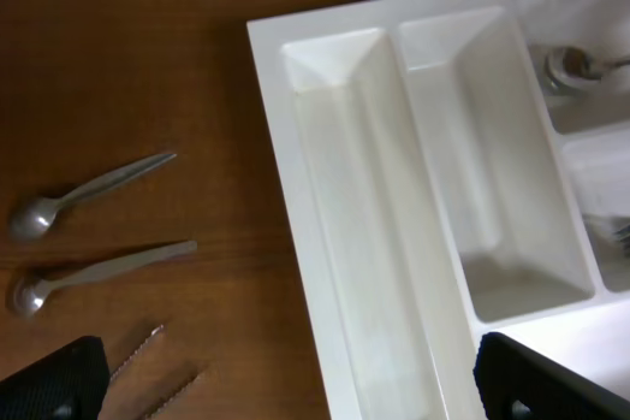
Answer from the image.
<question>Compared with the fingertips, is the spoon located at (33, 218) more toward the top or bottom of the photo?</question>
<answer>Top.</answer>
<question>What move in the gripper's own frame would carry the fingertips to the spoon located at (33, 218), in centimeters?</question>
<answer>18.3 cm to the left / 4.8 cm down / 17.2 cm forward.</answer>
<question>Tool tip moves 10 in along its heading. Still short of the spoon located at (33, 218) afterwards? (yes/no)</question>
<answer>No.</answer>
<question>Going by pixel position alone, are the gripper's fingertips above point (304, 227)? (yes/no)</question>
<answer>No.</answer>
